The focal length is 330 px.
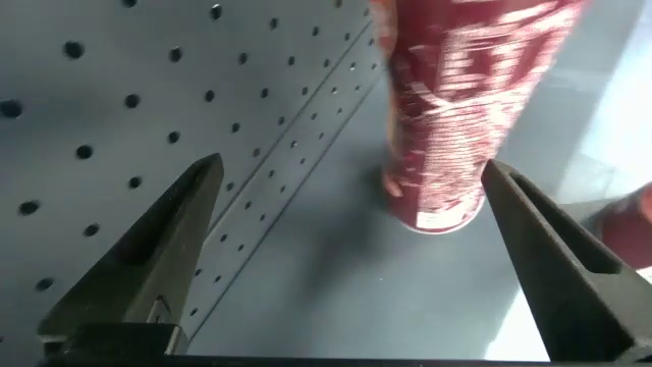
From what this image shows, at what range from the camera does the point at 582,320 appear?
0.08 m

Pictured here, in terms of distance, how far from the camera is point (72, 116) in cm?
10.8

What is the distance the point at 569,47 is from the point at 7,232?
14.12 inches

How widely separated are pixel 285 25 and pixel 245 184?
89mm

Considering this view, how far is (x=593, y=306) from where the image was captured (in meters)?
0.07

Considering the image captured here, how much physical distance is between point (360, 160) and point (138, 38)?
16.3cm

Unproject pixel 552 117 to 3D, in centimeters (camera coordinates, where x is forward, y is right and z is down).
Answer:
(23.4, 16.0, -5.1)

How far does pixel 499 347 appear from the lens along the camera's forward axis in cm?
17.9

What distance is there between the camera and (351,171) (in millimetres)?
243

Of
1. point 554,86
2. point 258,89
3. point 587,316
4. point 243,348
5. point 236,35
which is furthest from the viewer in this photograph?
point 554,86

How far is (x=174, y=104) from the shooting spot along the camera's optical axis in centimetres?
13.7

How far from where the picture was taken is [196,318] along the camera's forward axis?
21.0 centimetres

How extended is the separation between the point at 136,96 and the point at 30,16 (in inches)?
1.45

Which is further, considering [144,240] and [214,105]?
[214,105]

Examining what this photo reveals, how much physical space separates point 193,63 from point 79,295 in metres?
0.10

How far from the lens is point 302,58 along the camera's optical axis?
0.19 m

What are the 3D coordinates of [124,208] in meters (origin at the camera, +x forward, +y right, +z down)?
(0.138, -0.085, 0.008)

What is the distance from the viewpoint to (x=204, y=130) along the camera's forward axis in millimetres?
155

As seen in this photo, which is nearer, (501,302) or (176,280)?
(176,280)

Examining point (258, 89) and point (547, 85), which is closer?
point (258, 89)

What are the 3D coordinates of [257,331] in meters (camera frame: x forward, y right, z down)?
(0.207, -0.043, 0.089)

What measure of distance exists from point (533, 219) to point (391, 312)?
0.402ft

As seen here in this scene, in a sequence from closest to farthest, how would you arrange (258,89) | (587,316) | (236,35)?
(587,316)
(236,35)
(258,89)
